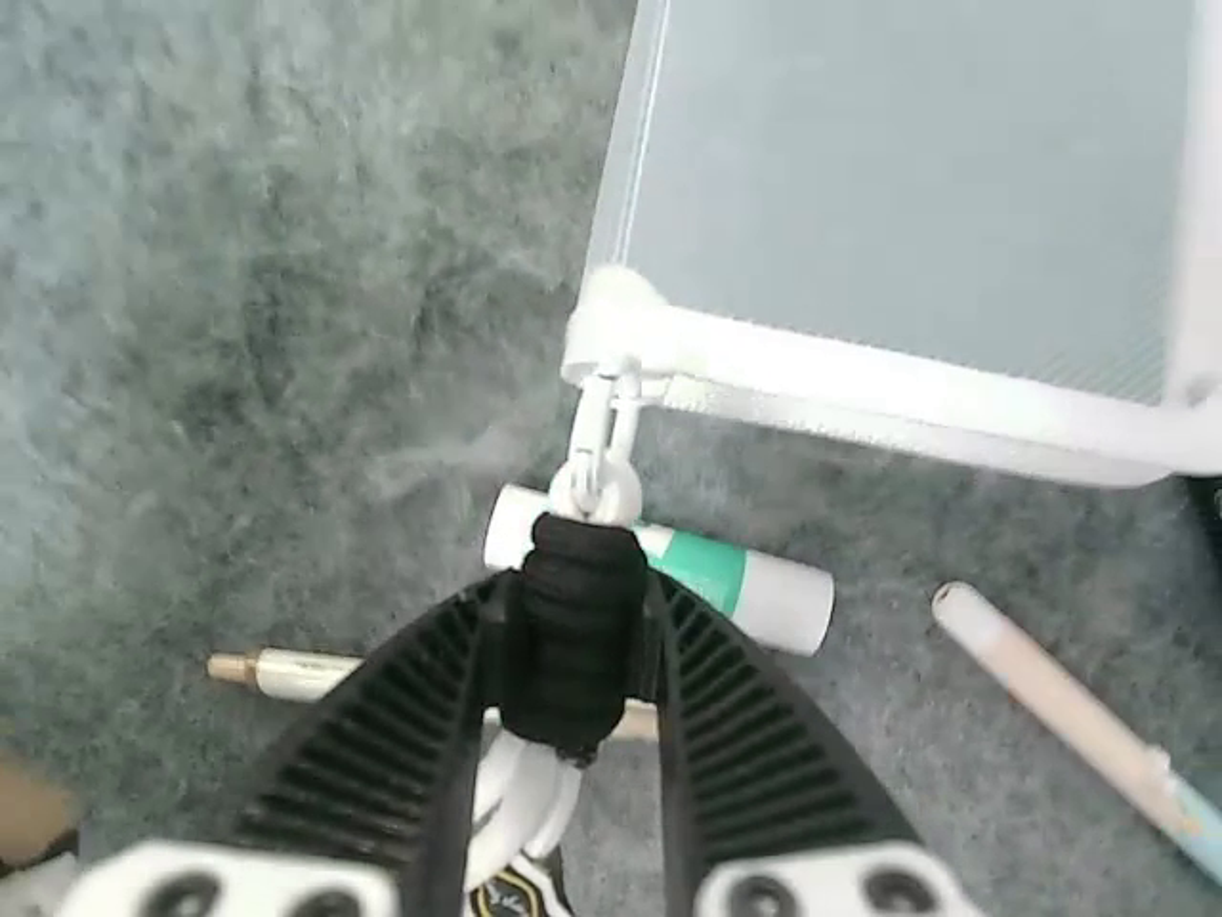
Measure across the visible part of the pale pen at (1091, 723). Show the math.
Physical span ≈ 1.3 cm
Endpoints: (1070, 747), (1106, 708)
Apparent span = √((1106 - 1070)² + (747 - 708)²) = 53 px
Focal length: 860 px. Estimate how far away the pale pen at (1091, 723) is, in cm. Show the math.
Depth = focal length · physical span / apparent span = 860 · 1.3 / 53 = 21.1 cm
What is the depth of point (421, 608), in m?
0.218
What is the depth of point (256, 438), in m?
0.216
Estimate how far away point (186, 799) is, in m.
0.223
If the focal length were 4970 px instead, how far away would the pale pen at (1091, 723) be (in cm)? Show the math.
Depth = focal length · physical span / apparent span = 4970 · 1.3 / 53 = 121.9 cm
